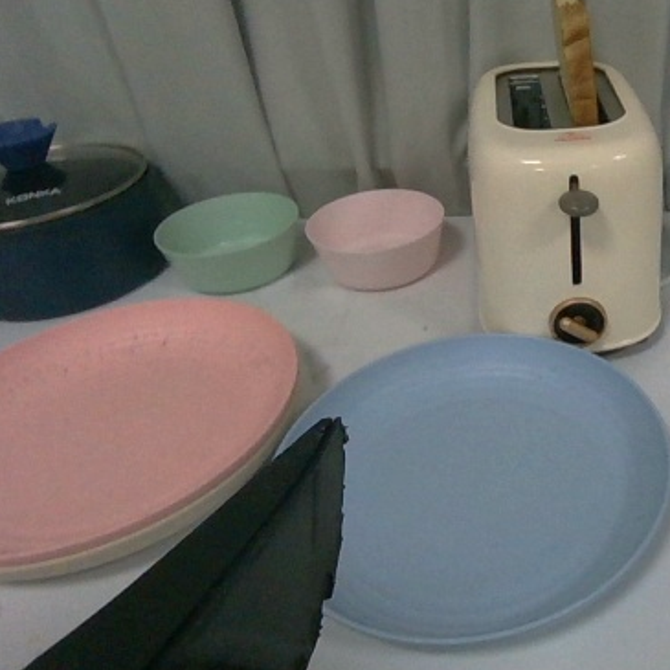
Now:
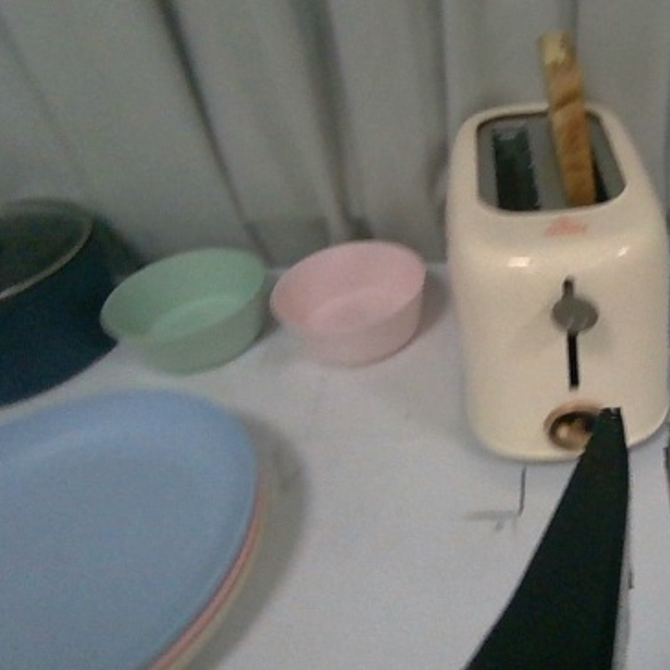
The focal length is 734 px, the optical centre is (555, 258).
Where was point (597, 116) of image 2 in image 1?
[602, 70]
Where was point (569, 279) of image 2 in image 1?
[575, 176]
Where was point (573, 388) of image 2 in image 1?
[576, 282]
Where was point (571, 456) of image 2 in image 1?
[573, 346]
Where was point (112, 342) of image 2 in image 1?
[158, 269]
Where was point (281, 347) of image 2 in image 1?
[311, 276]
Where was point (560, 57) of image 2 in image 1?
[571, 1]
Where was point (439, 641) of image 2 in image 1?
[453, 485]
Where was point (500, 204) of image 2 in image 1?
[515, 125]
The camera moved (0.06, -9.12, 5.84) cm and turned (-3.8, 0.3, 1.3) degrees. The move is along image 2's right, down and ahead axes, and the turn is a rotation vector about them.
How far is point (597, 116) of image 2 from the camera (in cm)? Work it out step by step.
Same point in image 1: (602, 70)
Lens distortion: small
Corrected for the turn = (602, 70) rotated by (3.8, -0.3, -1.3) degrees = (594, 16)
Shift in y = 16 - 116 = -100 px
Pixels from centre = 16 - 258 = -242 px
Depth = (focal length * move down - pixels from centre * move ahead) / shift = (734 * (-9.12) - (-242) * 5.84) / (-100) = (-6694.08 - (-1413.28)) / (-100) = -5280.8 / (-100) = 52.8 cm
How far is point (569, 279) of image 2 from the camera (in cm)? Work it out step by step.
Same point in image 1: (575, 176)
Lens distortion: small
Corrected for the turn = (575, 176) rotated by (3.8, -0.3, -1.3) degrees = (569, 126)
Shift in y = 126 - 279 = -153 px
Pixels from centre = 126 - 258 = -132 px
Depth = (focal length * move down - pixels from centre * move ahead) / shift = (734 * (-9.12) - (-132) * 5.84) / (-153) = (-6694.08 - (-770.88)) / (-153) = -5923.2 / (-153) = 38.7 cm
